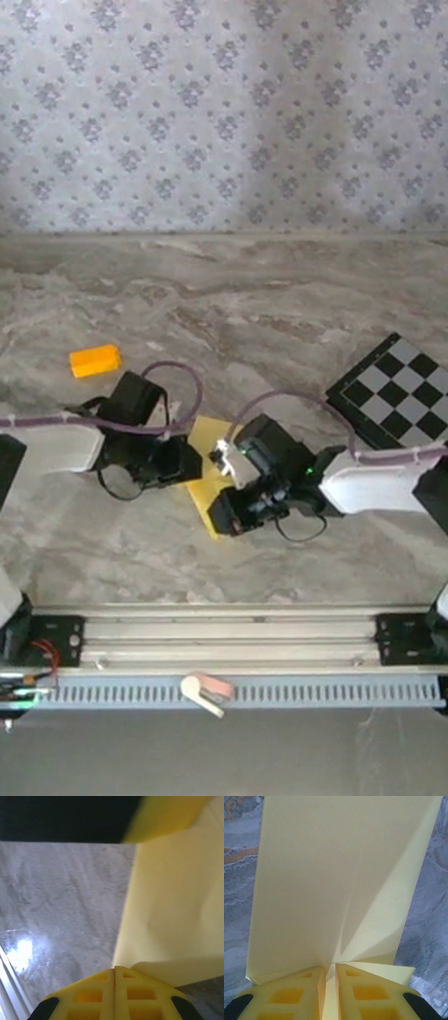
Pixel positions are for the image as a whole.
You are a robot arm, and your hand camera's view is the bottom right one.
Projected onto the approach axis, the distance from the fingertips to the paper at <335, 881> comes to 0.8cm.
